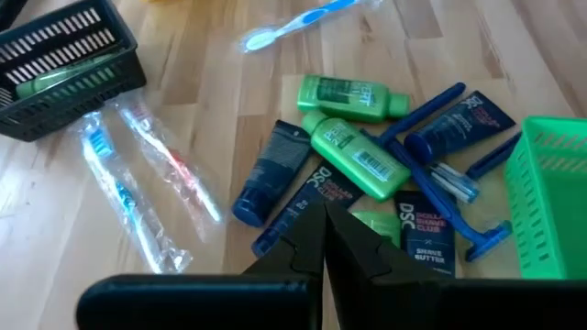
Find the distance between the spot at pixel column 18, row 232 and the camera. Give it in m. Answer: 0.252
Is the spot at pixel column 342, row 190 at less than 0.6 meters from the camera? True or false? Answer: true
Distance of the spot at pixel column 250, row 214 from the lens in m? Answer: 0.219
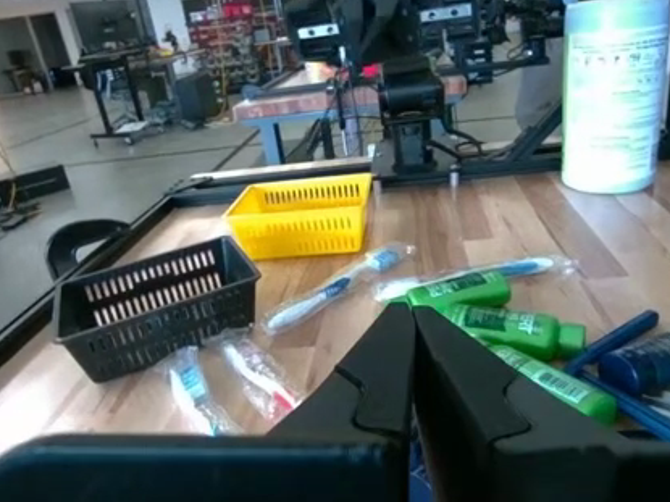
Find the distance between the spot at pixel column 184, row 234 and the camera. Give it in m. Answer: 0.698
Is the spot at pixel column 0, row 399 at less than 0.6 meters from the camera? True or false? Answer: true
Distance of the spot at pixel column 133, row 113 from the lens in m? Answer: 5.029
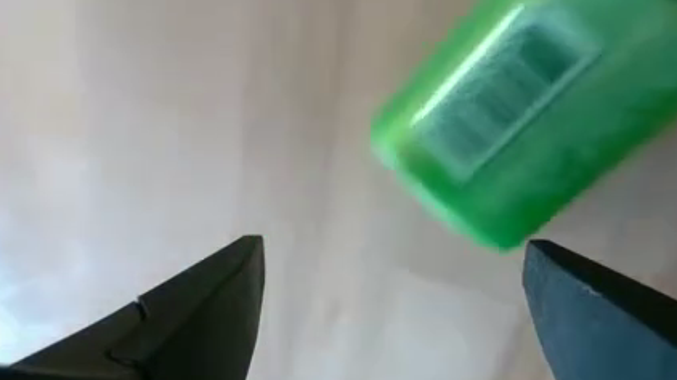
Find the distance between the spot at pixel column 432, row 334 and the camera. Give it in m. Answer: 0.132
Is the spot at pixel column 446, row 242 at less than 0.2 meters from the camera? True or false? Answer: true
Distance of the spot at pixel column 254, row 47 from the lens in m? Answer: 0.118
